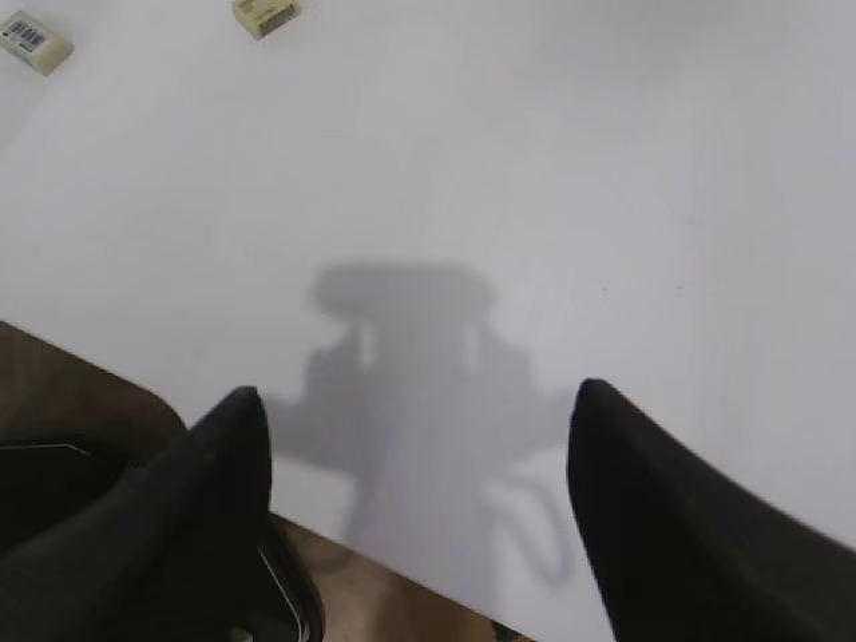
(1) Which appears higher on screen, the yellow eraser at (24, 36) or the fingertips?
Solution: The yellow eraser at (24, 36)
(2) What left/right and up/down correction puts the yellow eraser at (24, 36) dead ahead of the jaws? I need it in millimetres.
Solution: Left by 205 millimeters, up by 54 millimeters
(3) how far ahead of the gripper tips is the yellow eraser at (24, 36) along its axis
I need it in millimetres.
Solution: 279 millimeters
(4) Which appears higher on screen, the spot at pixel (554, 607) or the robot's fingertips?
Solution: The robot's fingertips
